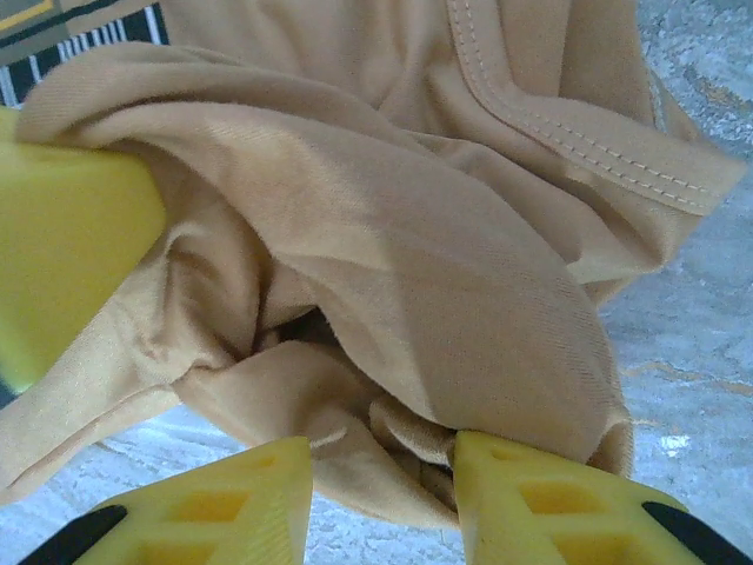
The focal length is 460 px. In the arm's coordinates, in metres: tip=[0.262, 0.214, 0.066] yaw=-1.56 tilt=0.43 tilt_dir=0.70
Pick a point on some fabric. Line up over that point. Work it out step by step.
Fabric: at (412, 188)
Spot straight below the gripper: (386, 451)
Offset right in the image ≈ 0.007 m
Offset up in the image ≈ 0.053 m
Image right, in the arm's axes = (cos(yaw), sin(yaw)) = (cos(-1.56), sin(-1.56)) = (0.011, -1.000)
Image up, in the arm's axes = (-sin(yaw), cos(yaw)) = (1.000, 0.011)
Move = offset right × image right + offset up × image up = 0.007 × (0.011, -1.000) + 0.053 × (1.000, 0.011) = (0.053, -0.006) m
Target = tip + move = (0.262, 0.214) + (0.053, -0.006) = (0.315, 0.208) m
Length of the move = √(0.053² + (-0.006)²) = 0.053 m
Lined up to begin with (within 0.02 m)? 0.053 ≥ 0.02, so no
